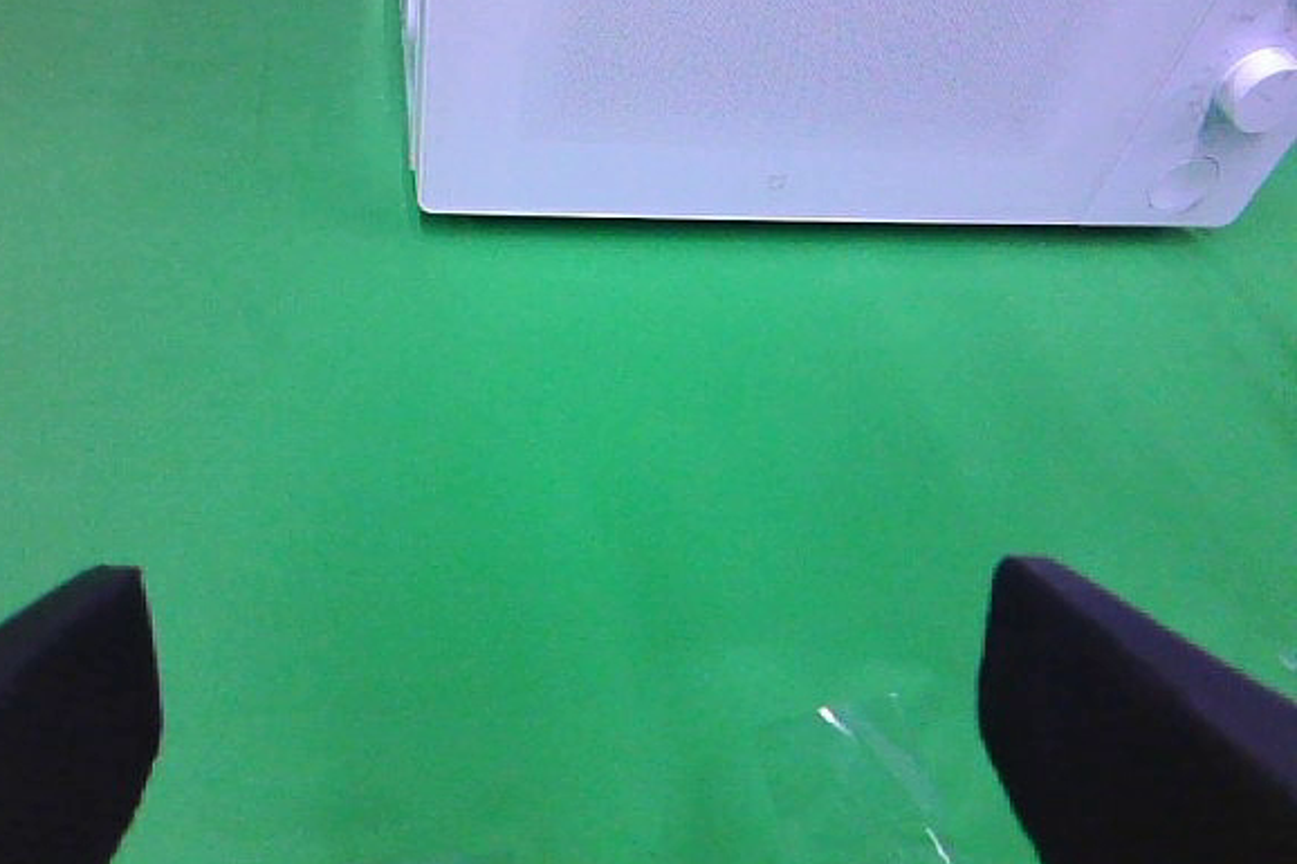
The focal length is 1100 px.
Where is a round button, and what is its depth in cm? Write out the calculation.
Position in the image: (1259, 88)
Endpoints: (1256, 52), (1256, 133)
Apparent span = 133 - 52 = 81 px
Physical span ≈ 3.7 cm
Distance from the camera = focal length * physical span / apparent span = 1100 * 3.7 / 81 = 50.2 cm
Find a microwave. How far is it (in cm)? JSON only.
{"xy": [730, 43], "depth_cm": 44.1}
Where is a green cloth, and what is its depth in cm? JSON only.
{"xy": [521, 521], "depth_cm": 40.9}
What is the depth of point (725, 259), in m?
0.515
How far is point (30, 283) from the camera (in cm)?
45.7
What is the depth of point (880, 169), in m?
0.501
